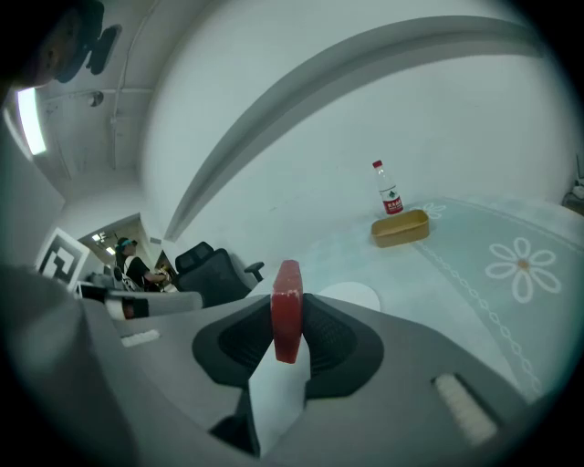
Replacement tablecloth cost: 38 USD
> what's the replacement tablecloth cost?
38 USD
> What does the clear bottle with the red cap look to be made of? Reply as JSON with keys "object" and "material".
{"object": "bottle", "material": "plastic"}
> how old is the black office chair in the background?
Can't tell the chair's age from a photo.
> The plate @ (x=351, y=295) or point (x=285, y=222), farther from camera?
point (x=285, y=222)
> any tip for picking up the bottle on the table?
Grip gently around the middle, keep upright
